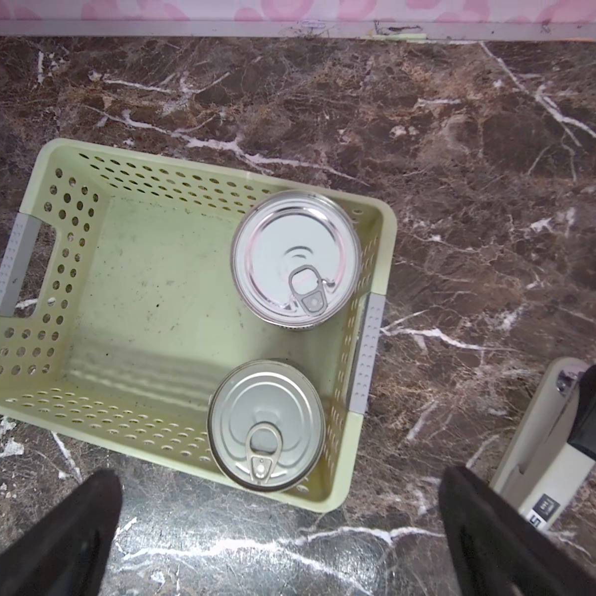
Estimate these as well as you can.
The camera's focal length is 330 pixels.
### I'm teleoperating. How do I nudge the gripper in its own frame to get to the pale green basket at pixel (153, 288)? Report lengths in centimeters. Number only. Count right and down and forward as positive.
-13, +6, +25

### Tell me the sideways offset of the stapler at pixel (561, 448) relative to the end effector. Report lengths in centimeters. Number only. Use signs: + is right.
+21

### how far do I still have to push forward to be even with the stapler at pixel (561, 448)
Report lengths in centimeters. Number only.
11

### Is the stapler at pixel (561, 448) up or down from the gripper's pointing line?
down

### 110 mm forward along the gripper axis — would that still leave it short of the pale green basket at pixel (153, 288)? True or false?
true

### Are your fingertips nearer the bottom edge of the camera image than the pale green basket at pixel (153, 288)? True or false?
true

